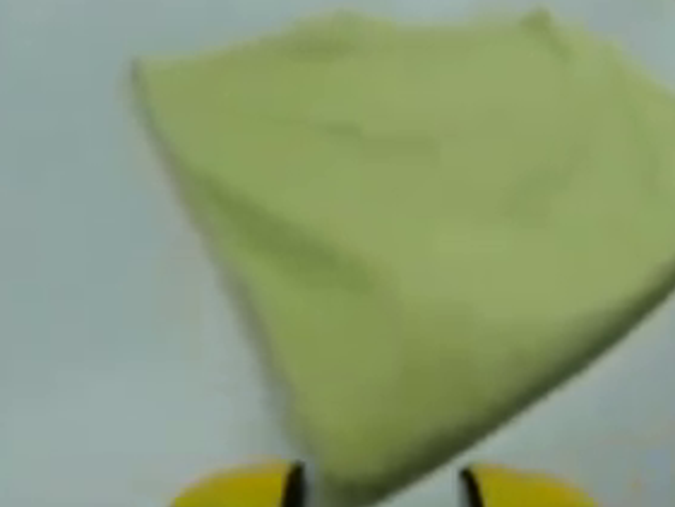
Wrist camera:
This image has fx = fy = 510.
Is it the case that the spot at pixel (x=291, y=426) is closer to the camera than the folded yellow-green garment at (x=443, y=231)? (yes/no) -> Yes
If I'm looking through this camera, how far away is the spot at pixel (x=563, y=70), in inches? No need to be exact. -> 12 in
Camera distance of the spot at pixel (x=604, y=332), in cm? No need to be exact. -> 18 cm
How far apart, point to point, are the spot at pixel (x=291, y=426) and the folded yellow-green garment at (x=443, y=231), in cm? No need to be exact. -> 9 cm
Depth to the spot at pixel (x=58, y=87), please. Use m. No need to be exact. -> 0.22 m
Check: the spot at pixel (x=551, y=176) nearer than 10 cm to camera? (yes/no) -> No
